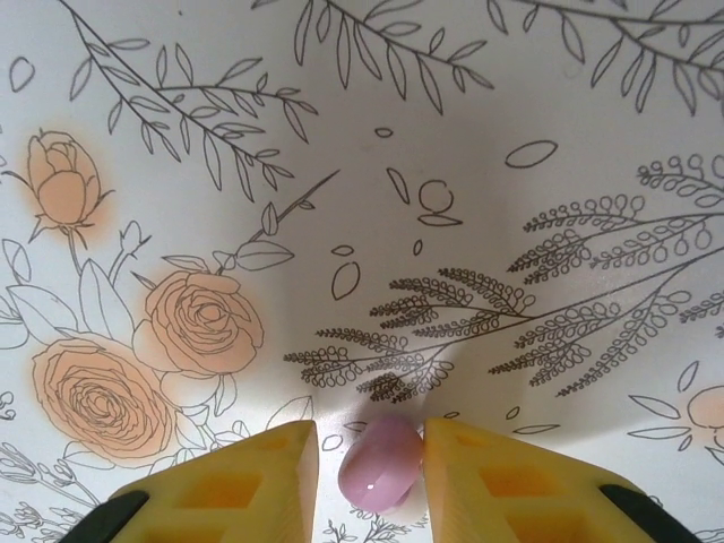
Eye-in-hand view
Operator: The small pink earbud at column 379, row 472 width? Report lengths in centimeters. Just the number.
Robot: 1.5
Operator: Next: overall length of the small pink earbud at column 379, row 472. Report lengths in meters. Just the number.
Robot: 0.021
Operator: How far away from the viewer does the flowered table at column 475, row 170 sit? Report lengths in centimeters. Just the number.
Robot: 7.3
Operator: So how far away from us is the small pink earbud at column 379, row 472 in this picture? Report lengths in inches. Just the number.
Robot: 3.5
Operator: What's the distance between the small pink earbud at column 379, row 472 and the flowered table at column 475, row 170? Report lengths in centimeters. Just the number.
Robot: 6.1
